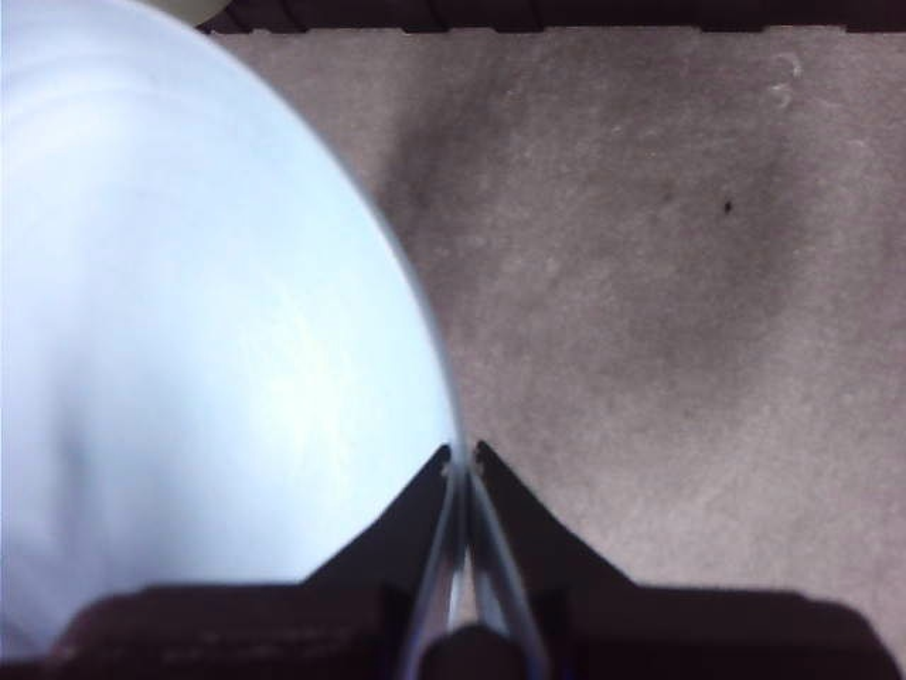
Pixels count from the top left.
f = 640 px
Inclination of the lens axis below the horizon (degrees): 63
